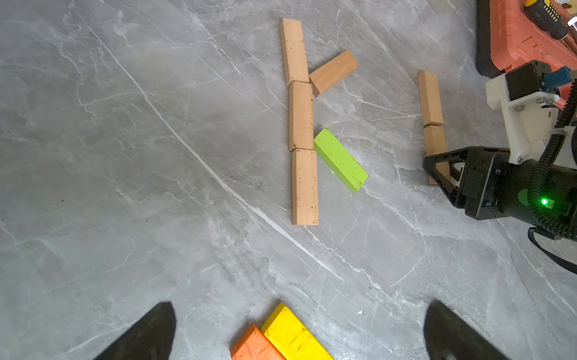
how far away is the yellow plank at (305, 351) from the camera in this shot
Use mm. 237 mm
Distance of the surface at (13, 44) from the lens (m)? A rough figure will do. 0.22 m
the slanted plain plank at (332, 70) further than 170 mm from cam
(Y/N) Y
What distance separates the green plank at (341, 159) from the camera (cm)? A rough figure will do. 29 cm
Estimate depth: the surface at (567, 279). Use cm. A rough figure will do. 40 cm
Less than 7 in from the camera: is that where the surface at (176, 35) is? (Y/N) N
